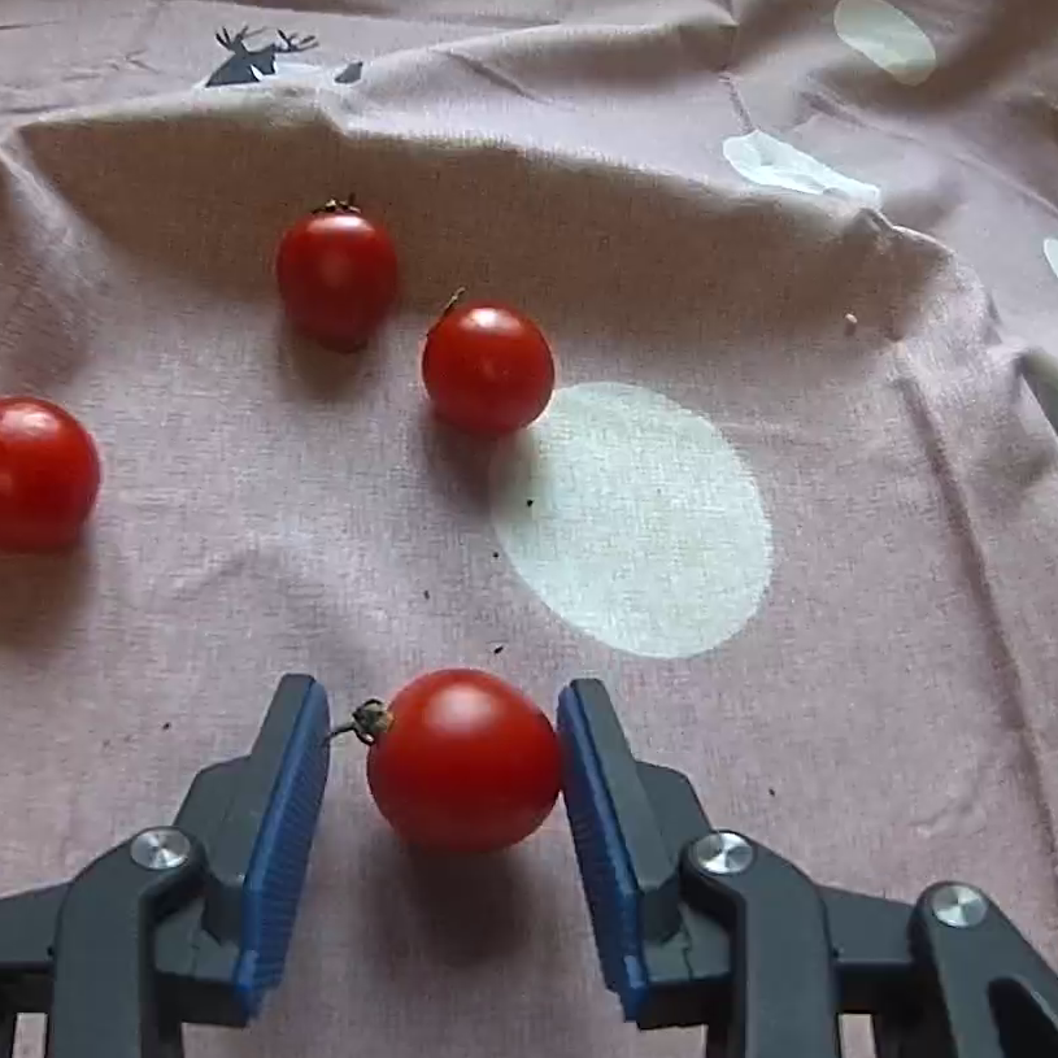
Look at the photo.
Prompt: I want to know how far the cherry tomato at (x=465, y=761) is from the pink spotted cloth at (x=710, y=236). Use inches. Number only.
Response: 6.1

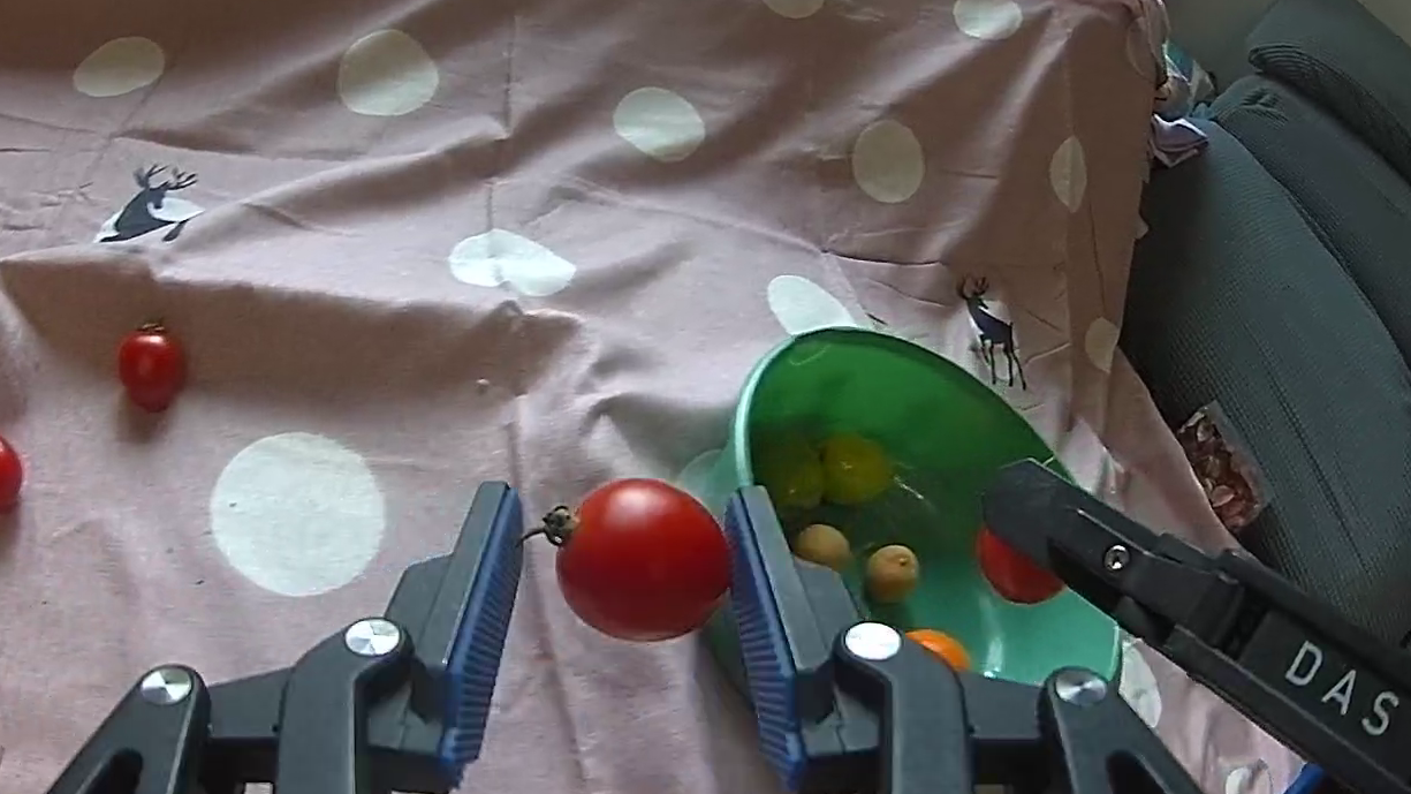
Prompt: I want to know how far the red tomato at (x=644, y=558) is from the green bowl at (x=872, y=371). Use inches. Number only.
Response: 10.0

